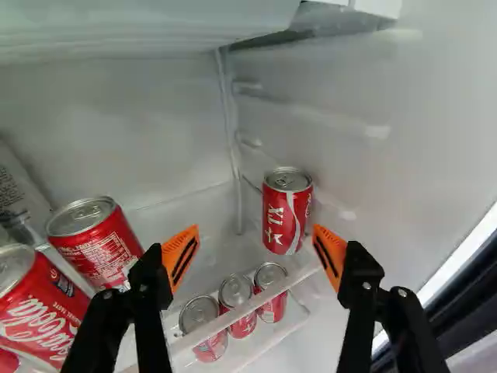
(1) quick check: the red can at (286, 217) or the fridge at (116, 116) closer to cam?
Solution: The red can is nearer.
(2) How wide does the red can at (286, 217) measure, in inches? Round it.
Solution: Somewhere near 2 inches.
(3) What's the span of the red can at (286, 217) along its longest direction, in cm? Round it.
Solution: It measures roughly 11 centimetres.
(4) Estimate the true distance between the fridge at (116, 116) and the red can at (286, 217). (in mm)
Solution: They're about 292 millimetres apart.
